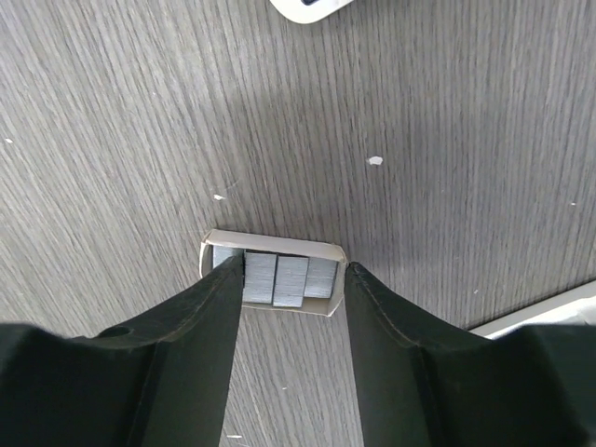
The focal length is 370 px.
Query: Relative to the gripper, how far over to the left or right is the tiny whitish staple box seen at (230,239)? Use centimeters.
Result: left: 2.5 cm
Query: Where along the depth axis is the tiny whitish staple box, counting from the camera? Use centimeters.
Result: 14.6 cm
